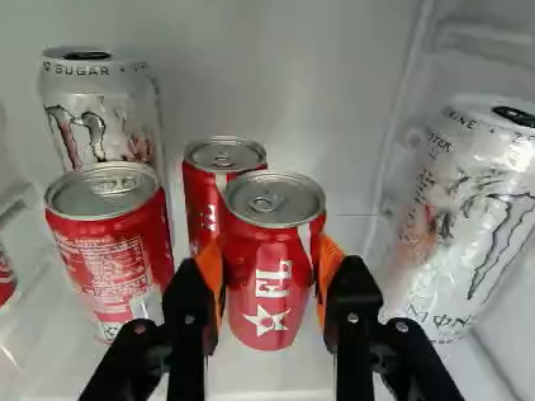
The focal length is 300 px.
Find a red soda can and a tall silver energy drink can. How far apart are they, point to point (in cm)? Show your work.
Red soda can: at (277, 213), depth ~ 13.4 cm
Tall silver energy drink can: at (497, 154), depth ~ 12.4 cm
Offset across the image ~ 9.4 cm
Depth offset = 13.4 - 12.4 = 1.0 cm
Straight-line distance = sqrt(offset across the image**2 + depth offset**2) = sqrt(9.4**2 + 1.0**2) = 9.5 cm
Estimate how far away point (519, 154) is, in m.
0.121
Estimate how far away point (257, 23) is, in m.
0.247
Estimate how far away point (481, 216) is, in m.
0.135
